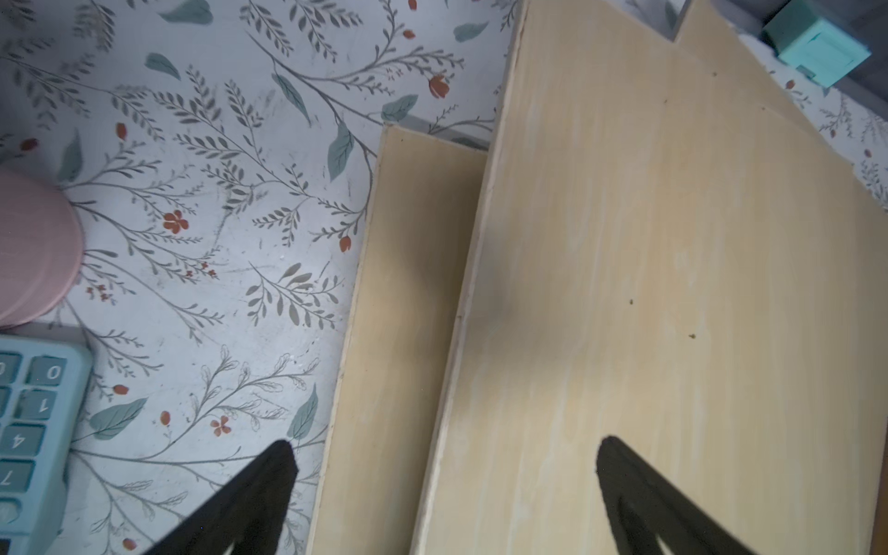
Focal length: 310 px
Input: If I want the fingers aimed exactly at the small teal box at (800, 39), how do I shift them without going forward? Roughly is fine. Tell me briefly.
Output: Shift it 31 cm to the right and 14 cm up.
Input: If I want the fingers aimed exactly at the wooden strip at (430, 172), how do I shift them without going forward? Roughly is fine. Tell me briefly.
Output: Shift it 1 cm to the left and 5 cm up.
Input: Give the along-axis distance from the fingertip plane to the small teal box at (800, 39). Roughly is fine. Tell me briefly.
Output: 26 cm or so.
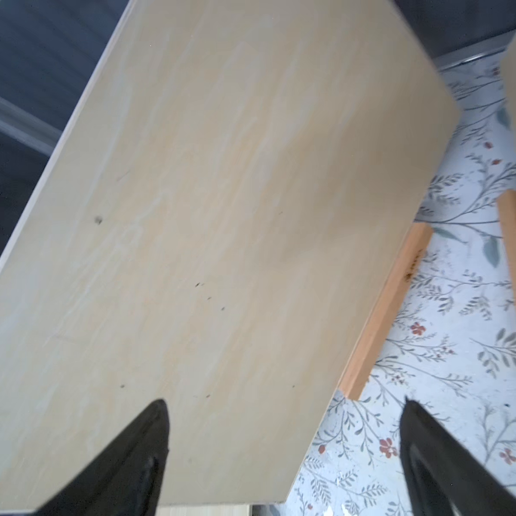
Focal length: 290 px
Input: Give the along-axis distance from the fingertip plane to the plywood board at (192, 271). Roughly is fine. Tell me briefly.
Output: 12 cm or so.
